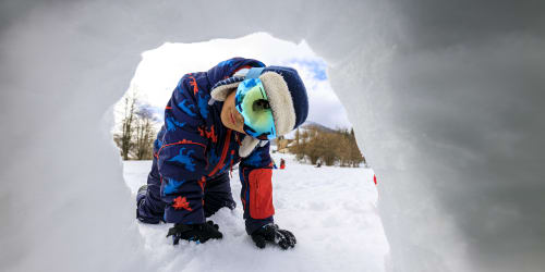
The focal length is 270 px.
- Which one is less deep in the scene, the knit beanie hat or pixel 422,63?
= pixel 422,63
- Based on this photo, what's the distance between pixel 422,63 and the reflective goggle lens at pixel 255,109? [m]
= 0.384
- At what distance from the camera does the black glove at pixel 195,232 appear? [m]
= 0.879
- Which of the reflective goggle lens and pixel 536,207 is at the greater distance from the camera?
= reflective goggle lens
- Distance of pixel 408,113 from the lens? [m]
= 0.512
